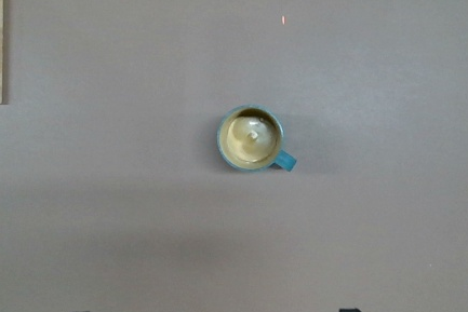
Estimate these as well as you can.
the cup aperture needed ... 3.5 in
the cup camera range ... 23.4 in
